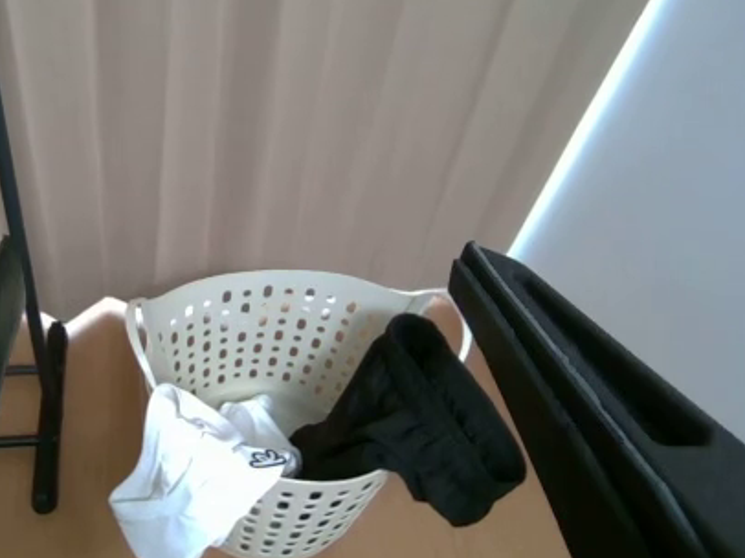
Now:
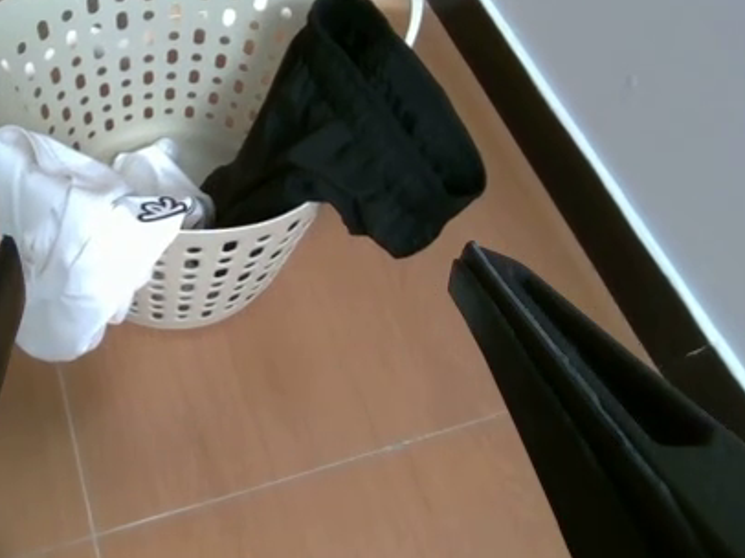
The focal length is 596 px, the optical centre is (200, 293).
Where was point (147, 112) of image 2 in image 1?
[252, 373]
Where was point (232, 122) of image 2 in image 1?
[320, 390]
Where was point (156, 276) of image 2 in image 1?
[253, 511]
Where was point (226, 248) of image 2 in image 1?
[312, 497]
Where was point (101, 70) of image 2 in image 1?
[223, 340]
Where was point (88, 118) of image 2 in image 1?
[207, 372]
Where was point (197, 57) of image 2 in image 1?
[297, 338]
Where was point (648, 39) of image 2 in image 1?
[676, 365]
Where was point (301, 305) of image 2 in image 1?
out of view
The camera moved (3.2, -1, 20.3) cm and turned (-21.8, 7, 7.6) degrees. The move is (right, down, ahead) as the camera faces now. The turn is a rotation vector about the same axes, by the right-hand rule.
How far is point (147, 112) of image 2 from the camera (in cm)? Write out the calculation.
Same point in image 1: (252, 373)
Lens distortion: small
Corrected for the turn = (252, 373) rotated by (21.8, -7, -7.6) degrees = (174, 140)
Parallax in y = 140 − 112 = 28 px
Pixels from centre = 140 − 293 = -153 px
Depth = (focal length × move down − pixels from centre × move ahead) ÷ parallax = (596 × (-1) − (-153) × 20.3) ÷ 28 = (-596 − (-3105.9)) ÷ 28 = 2509.9 ÷ 28 = 89.6 cm
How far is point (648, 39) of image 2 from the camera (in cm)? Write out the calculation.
Same point in image 1: (676, 365)
Lens distortion: small
Corrected for the turn = (676, 365) rotated by (21.8, -7, -7.6) degrees = (575, 81)
Parallax in x = 575 − 648 = -73 px
Pixels from centre = 575 − 200 = 375 px
Depth = (focal length × move right − pixels from centre × move ahead) ÷ parallax = (596 × 3.2 − 375 × 20.3) ÷ (-73) = (1907.2 − 7612.5) ÷ (-73) = -5705.3 ÷ (-73) = 78.2 cm
